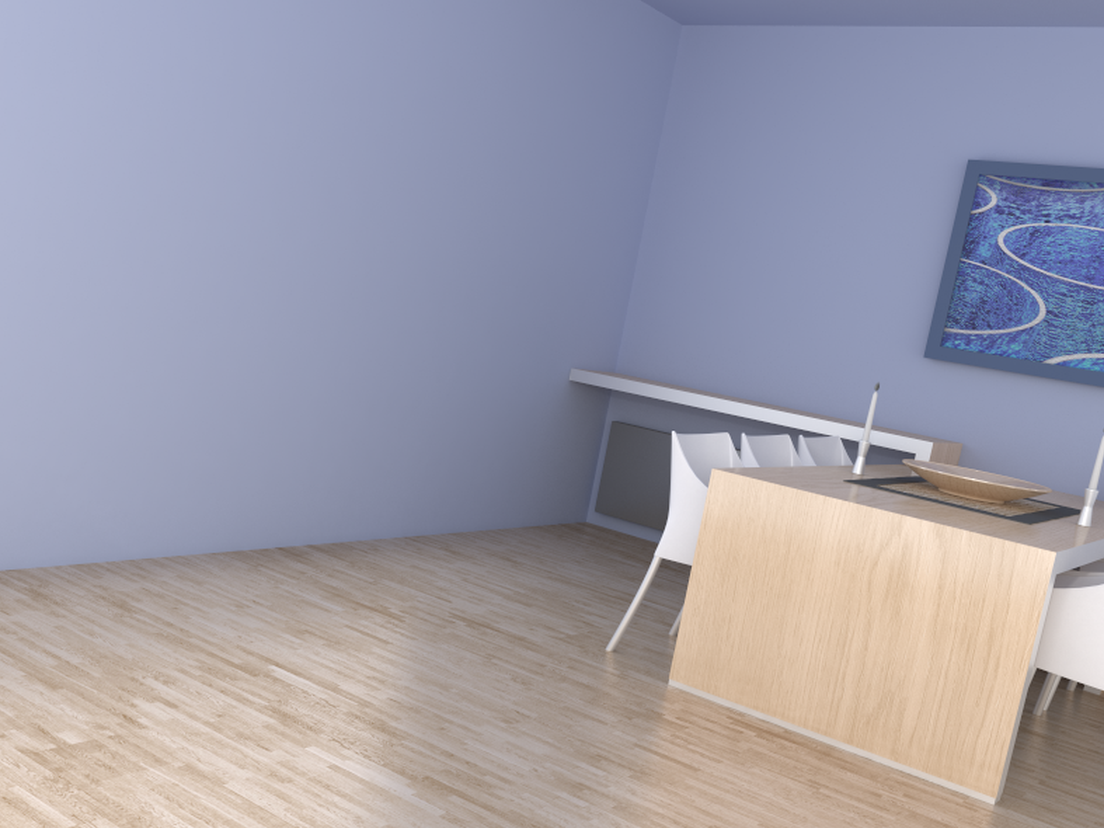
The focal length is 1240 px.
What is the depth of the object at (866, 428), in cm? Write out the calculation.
Opposite edges: (878, 385), (856, 474)
Actual size ~ 33.7 cm
Size in pixels = sqrt((878 - 856)**2 + (474 - 385)**2) = 92 px
Distance = focal length * actual size / size in pixels = 1240 * 33.7 / 92 = 454.2 cm
